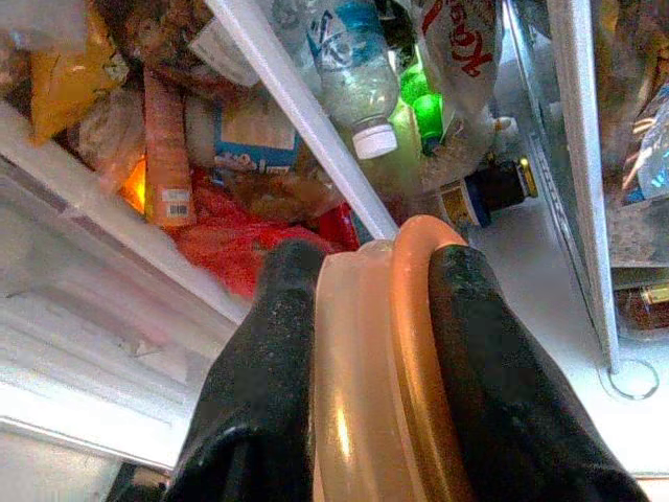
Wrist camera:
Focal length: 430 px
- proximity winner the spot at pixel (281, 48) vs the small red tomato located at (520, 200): No small red tomato visible.
